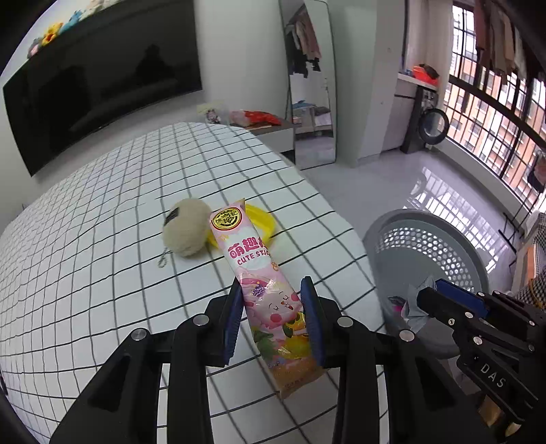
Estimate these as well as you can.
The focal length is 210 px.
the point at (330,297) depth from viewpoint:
197 mm
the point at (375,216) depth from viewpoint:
1291 mm
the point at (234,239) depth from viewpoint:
119 mm
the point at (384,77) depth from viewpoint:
1107 mm
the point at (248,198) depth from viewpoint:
300 mm
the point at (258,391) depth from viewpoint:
139 mm
